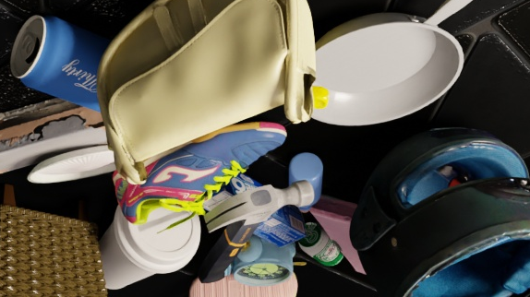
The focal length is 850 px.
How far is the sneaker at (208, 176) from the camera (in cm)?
112.1
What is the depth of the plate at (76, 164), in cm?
110.8
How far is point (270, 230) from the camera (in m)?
1.239
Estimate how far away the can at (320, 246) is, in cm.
142.1
